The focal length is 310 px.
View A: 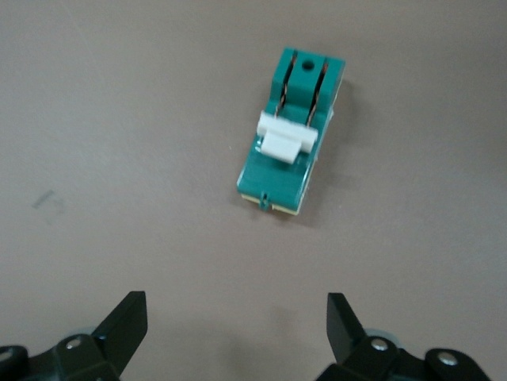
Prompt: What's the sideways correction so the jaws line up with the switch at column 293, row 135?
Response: 3 centimetres right or so.

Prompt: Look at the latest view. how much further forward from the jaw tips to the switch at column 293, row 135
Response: Roughly 4 centimetres.

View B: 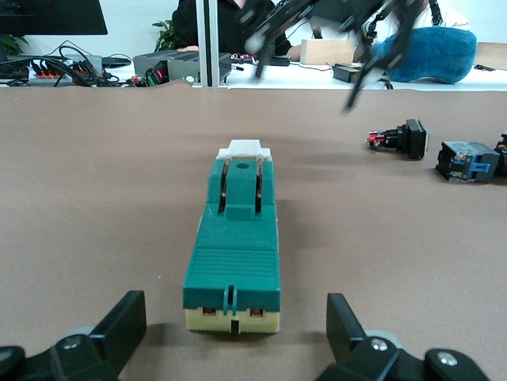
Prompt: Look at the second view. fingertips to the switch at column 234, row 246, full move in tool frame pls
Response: I'd say 0 centimetres left, 4 centimetres up and 0 centimetres back.

